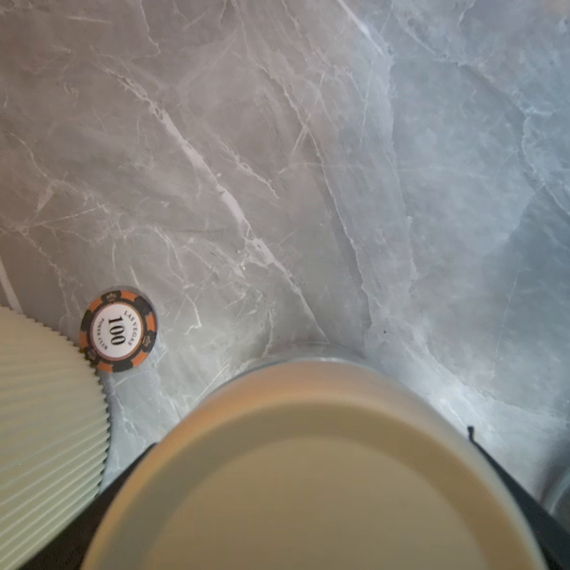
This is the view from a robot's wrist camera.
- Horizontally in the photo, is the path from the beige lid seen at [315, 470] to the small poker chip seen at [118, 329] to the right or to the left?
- Left.
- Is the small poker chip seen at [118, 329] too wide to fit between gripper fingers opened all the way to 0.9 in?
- Yes.
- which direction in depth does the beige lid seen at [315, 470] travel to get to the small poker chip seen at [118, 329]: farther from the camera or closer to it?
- Farther.
